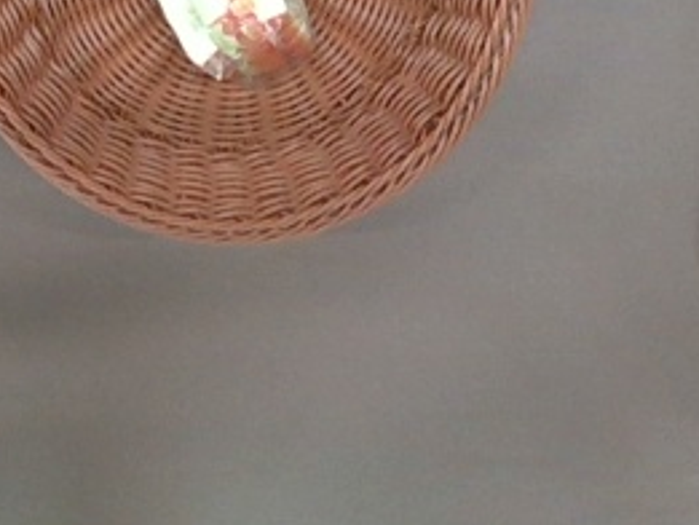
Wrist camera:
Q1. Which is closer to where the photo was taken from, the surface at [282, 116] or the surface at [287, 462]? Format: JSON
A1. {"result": "surface at [282, 116]"}

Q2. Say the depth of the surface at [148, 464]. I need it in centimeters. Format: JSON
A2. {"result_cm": 65.2}

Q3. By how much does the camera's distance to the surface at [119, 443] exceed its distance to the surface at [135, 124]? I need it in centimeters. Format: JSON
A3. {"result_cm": 8.4}

